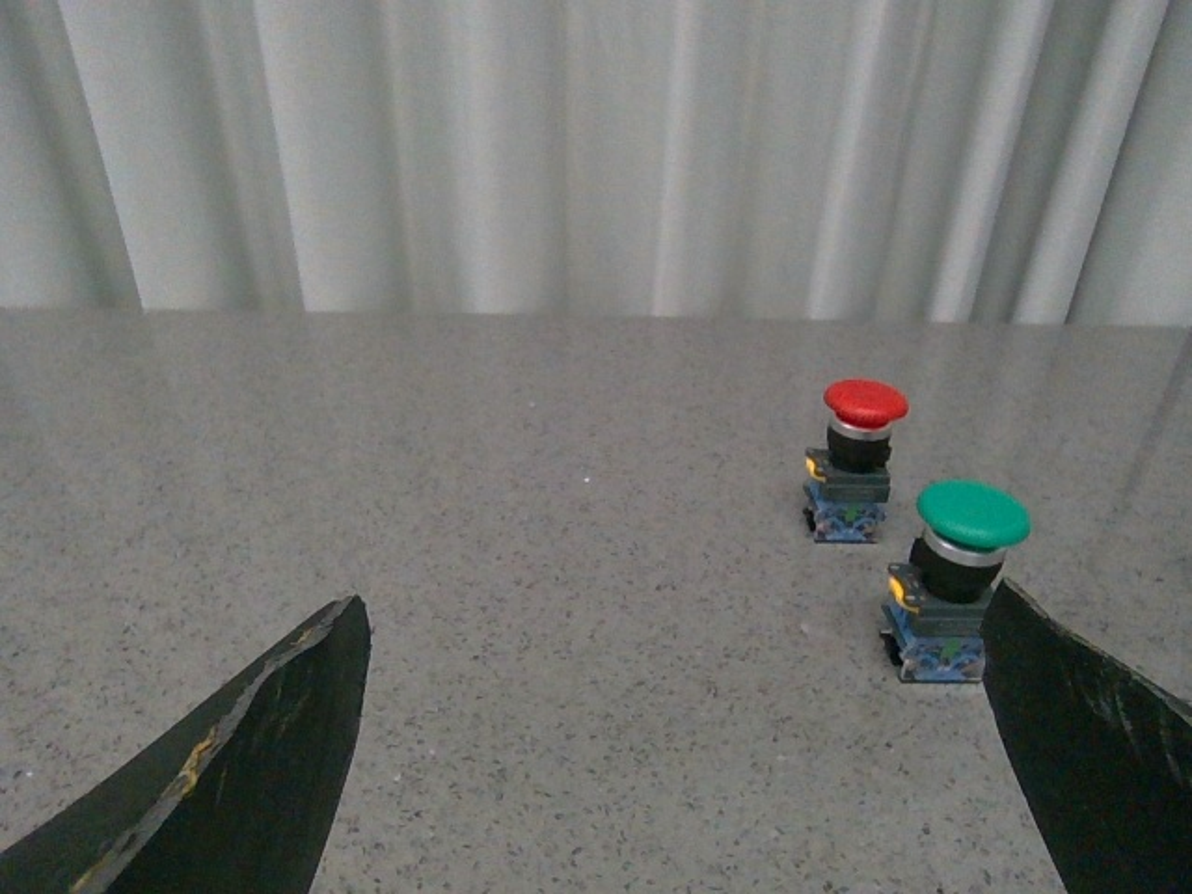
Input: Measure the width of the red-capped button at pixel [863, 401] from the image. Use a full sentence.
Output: The red-capped button at pixel [863, 401] is roughly 3.6 cm across.
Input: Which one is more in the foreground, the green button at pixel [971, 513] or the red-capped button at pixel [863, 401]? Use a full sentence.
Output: Between the green button at pixel [971, 513] and the red-capped button at pixel [863, 401], the lens is nearest to the green button.
